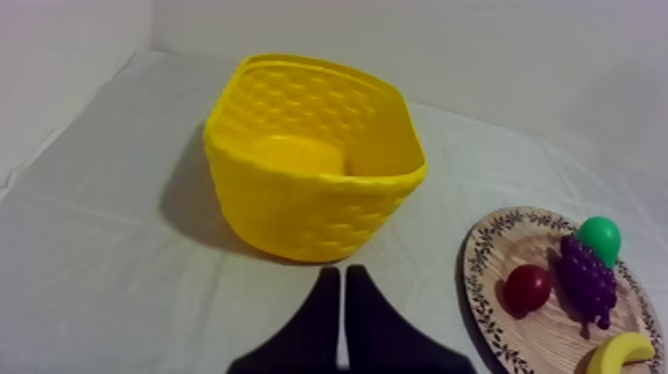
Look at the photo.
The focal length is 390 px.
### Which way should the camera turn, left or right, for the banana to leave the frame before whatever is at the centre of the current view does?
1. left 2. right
1. left

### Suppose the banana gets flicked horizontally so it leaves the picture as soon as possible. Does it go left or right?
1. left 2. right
2. right

